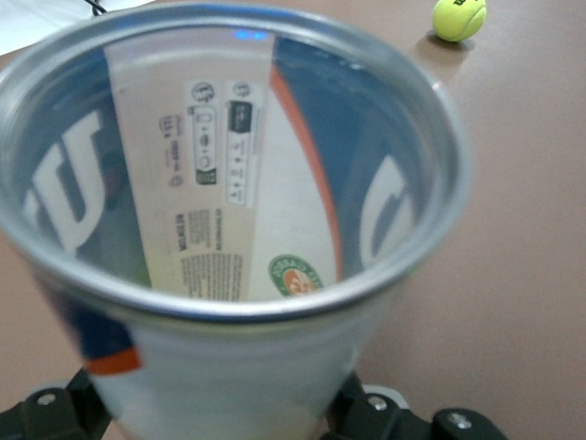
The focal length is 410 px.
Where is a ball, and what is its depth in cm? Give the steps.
Location: (459, 15)
Edge pixels: (432, 14), (486, 14)
Size in pixels = 486 - 432 = 54 px
Physical size ≈ 7.0 cm
Depth = focal length × physical size / size in pixels = 410 × 7.0 / 54 = 53.1 cm
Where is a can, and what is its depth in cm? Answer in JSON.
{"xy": [226, 223], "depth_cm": 15.6}
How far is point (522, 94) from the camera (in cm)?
50.2
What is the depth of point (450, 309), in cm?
28.4
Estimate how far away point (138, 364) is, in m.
0.08
